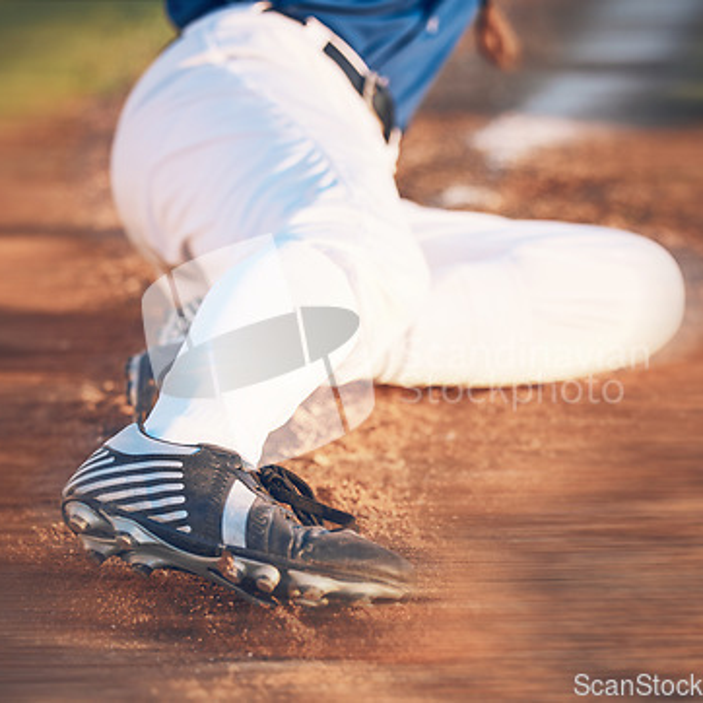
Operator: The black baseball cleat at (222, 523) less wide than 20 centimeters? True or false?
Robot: True
